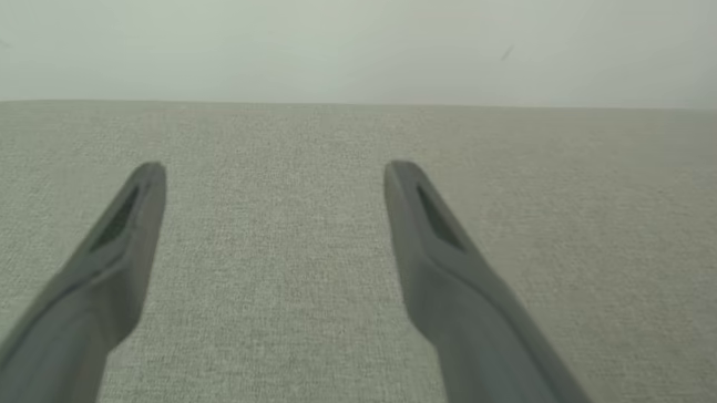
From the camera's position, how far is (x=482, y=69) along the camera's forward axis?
644 mm

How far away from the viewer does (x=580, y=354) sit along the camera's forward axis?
0.828ft

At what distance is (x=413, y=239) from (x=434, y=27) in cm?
56.0

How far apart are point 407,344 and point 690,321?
137 mm

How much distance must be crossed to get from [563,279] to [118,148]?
0.944 feet

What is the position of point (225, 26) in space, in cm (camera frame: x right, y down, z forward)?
(-14.6, -19.5, 57.4)

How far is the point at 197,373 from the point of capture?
22.0 cm

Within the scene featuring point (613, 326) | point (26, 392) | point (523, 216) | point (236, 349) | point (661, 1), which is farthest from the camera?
point (661, 1)

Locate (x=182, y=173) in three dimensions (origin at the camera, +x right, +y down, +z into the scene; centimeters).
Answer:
(-11.3, -1.8, 33.7)

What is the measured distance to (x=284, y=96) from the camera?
2.054 feet

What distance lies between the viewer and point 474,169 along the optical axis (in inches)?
14.57

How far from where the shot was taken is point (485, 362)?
75 millimetres

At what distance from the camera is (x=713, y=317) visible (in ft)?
0.923

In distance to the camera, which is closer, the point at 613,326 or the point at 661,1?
the point at 613,326

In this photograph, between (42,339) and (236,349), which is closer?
(42,339)

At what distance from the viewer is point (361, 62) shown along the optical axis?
620 millimetres

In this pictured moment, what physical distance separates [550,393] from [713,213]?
345 mm

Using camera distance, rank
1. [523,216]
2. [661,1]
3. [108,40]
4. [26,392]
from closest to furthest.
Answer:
[26,392] < [523,216] < [108,40] < [661,1]

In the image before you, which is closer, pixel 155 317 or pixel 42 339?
pixel 42 339

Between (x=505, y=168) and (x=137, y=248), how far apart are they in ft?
1.059

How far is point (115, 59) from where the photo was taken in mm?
573

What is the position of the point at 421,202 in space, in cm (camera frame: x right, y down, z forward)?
(1.1, 0.0, 9.9)

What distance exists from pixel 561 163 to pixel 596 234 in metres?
0.080
